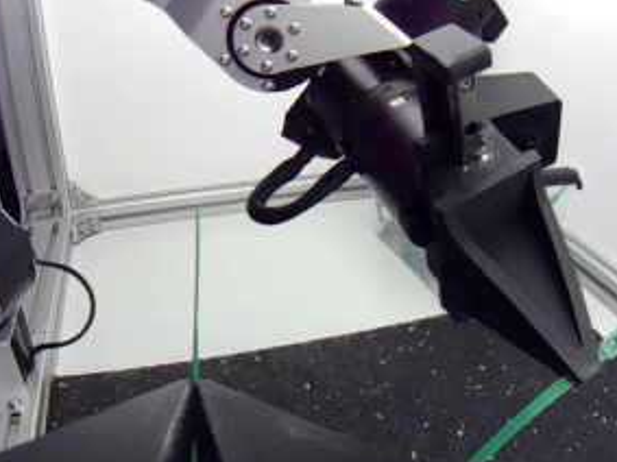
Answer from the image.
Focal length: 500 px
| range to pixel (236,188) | 78 centimeters |
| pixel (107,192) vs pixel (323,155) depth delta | 45 centimeters |
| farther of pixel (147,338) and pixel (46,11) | pixel (46,11) |
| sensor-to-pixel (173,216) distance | 75 centimeters |
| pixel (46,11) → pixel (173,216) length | 37 centimeters |
